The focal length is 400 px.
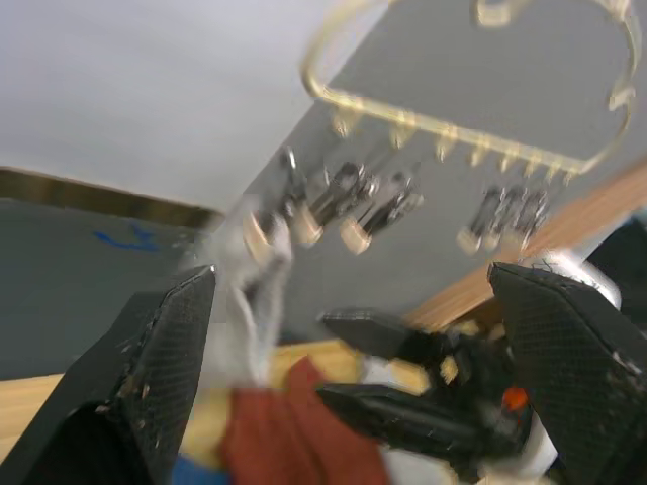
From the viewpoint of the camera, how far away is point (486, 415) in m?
0.176

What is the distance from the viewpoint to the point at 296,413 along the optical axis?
0.333m

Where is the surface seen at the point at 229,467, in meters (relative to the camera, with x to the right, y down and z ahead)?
(-0.062, 0.153, 0.265)

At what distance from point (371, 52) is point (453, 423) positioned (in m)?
0.942

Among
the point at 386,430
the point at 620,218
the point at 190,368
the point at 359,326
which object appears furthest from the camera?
the point at 620,218

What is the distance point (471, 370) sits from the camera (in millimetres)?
195

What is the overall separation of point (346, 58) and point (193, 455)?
3.172 ft

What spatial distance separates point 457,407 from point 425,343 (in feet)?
0.139

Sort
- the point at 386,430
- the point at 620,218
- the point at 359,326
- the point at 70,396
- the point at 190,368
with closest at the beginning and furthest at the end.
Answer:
the point at 70,396, the point at 190,368, the point at 386,430, the point at 359,326, the point at 620,218

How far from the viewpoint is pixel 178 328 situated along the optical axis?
3.04 inches

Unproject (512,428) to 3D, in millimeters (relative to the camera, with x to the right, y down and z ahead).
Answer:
(83, 83, 172)

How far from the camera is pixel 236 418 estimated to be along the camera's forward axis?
29.1 centimetres

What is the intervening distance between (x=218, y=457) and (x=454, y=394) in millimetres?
169

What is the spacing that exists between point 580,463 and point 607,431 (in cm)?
1.1

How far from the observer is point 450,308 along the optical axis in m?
0.575

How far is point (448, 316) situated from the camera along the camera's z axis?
0.581 metres

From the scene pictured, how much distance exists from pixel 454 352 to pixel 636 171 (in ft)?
1.275

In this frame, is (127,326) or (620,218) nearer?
(127,326)

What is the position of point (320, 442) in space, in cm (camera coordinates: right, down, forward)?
(-0.1, 16.8, 32.9)

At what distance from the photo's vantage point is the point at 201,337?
0.094 metres

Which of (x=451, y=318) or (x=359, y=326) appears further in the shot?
(x=451, y=318)

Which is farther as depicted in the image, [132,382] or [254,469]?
[254,469]

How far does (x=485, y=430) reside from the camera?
0.554ft
